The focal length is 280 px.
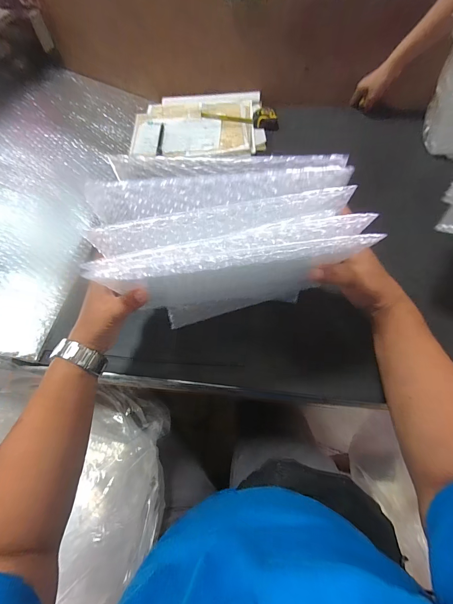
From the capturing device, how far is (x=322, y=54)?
0.737 m

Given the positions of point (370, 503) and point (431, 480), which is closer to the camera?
point (431, 480)

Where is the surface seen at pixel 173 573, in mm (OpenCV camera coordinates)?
(-47, 242, 254)

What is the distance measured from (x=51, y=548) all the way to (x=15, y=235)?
49.5cm

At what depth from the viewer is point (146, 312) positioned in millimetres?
463

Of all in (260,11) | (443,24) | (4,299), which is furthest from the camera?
(260,11)

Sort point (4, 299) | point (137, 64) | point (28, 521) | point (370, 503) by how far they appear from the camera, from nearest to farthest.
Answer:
point (28, 521) → point (370, 503) → point (4, 299) → point (137, 64)

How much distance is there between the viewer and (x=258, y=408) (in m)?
0.580

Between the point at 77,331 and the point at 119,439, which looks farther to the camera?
the point at 119,439

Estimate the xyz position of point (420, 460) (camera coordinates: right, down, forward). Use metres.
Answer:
(0.193, 0.157, 0.281)

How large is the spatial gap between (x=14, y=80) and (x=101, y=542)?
994 mm

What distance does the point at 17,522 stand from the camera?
255 mm

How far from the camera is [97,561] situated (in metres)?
0.345

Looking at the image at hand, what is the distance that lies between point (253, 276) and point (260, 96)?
0.623 meters

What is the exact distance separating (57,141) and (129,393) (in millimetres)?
602

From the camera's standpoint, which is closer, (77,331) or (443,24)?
(77,331)

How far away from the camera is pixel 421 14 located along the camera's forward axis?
637 mm

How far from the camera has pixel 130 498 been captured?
39.8cm

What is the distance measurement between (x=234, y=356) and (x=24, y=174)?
59.2 cm

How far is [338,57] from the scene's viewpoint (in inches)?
28.85

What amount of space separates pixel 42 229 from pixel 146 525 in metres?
0.533

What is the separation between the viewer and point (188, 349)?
439 millimetres

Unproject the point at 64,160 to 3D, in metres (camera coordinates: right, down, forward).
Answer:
(-0.368, -0.322, 0.646)
